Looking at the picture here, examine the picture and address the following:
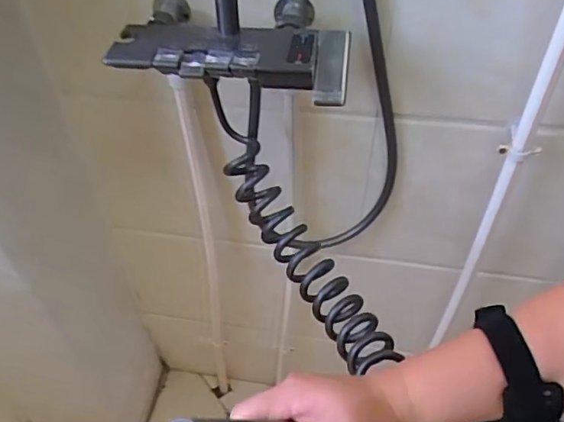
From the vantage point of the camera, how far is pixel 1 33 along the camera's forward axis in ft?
2.26

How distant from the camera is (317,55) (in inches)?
21.92

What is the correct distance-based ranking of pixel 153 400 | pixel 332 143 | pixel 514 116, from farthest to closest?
pixel 153 400
pixel 332 143
pixel 514 116

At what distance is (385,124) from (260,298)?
1.721ft

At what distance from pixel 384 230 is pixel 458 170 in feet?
0.55

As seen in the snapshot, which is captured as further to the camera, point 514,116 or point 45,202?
point 45,202

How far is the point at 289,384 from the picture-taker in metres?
0.35

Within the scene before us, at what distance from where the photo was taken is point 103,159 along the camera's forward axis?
840 mm

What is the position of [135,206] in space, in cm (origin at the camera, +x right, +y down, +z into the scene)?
(-26.2, -0.8, 93.1)

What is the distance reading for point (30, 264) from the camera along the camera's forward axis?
1.00m

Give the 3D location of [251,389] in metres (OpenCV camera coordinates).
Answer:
(-0.082, 0.471, 1.381)

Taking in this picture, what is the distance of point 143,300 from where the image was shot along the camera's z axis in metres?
1.14

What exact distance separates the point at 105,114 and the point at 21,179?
0.714 ft

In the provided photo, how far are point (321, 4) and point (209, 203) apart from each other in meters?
0.36

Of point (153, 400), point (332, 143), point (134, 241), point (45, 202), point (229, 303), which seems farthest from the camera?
point (153, 400)

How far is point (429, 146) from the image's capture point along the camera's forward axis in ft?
2.36

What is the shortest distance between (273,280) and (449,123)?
49.4cm

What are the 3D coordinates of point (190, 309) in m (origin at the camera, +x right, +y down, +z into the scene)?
(-0.202, 0.218, 1.154)

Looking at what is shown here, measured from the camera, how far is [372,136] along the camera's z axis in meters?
0.74

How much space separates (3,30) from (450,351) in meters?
0.67

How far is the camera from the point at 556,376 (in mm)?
345

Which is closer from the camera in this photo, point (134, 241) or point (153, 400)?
point (134, 241)

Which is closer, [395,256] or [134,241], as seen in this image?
[395,256]
